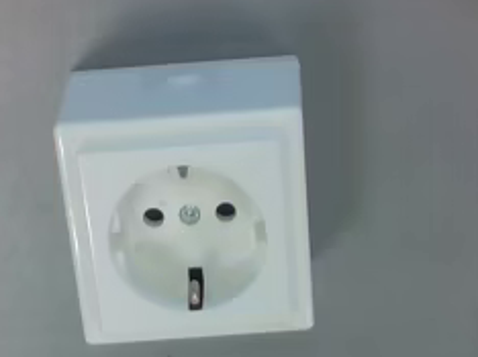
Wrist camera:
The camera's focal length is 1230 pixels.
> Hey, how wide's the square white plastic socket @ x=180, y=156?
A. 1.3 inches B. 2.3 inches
B
